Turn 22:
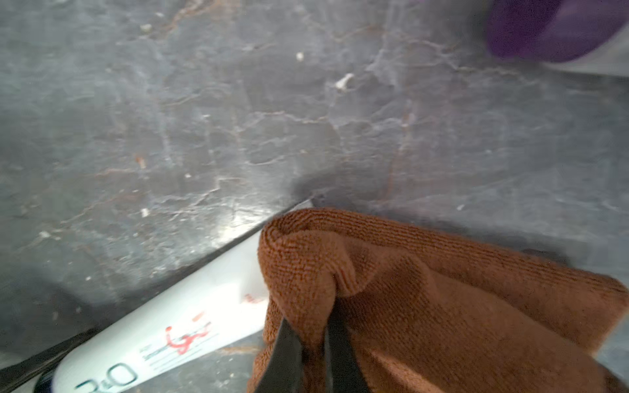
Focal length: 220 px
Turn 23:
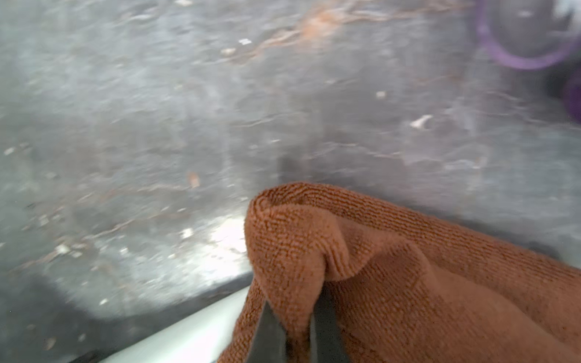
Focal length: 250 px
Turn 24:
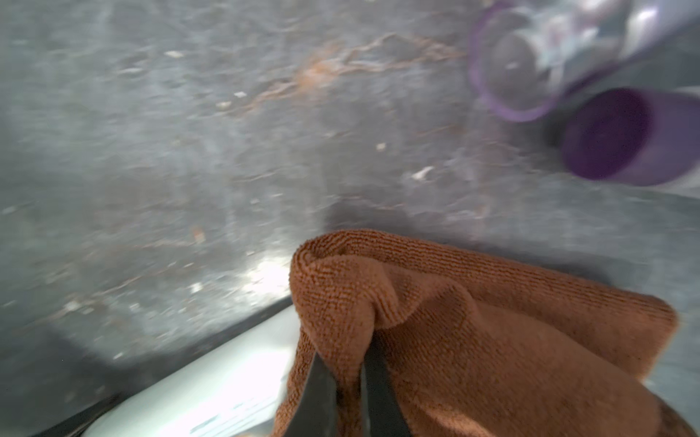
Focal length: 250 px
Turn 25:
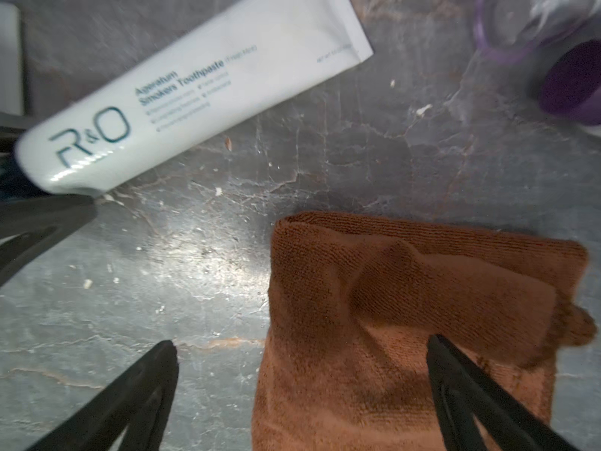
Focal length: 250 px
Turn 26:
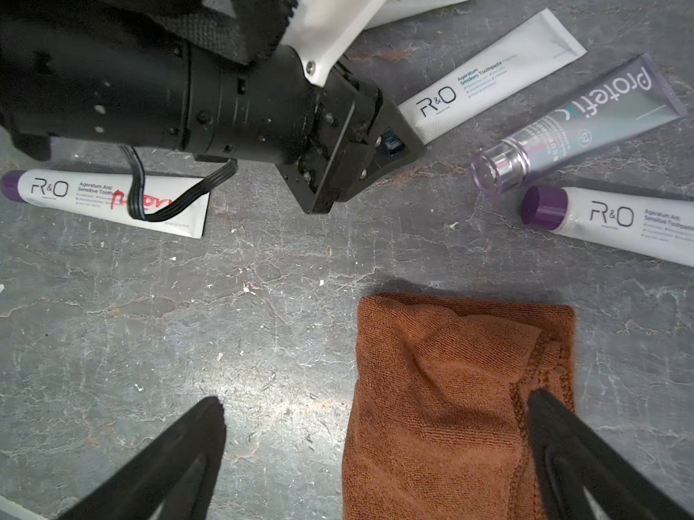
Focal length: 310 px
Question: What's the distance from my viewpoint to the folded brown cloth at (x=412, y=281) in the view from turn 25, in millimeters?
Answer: 112 mm

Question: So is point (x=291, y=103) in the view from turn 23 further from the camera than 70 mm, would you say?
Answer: Yes

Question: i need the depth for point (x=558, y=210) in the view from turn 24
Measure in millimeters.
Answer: 104 mm

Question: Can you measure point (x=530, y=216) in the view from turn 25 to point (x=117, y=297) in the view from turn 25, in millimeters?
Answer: 242 mm

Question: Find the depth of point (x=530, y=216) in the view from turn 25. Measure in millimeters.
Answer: 135 mm

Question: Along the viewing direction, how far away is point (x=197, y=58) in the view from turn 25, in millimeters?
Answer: 105 mm

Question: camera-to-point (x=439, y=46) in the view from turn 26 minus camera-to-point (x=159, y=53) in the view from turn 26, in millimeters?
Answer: 134 mm

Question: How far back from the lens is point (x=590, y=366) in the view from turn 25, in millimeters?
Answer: 152 mm

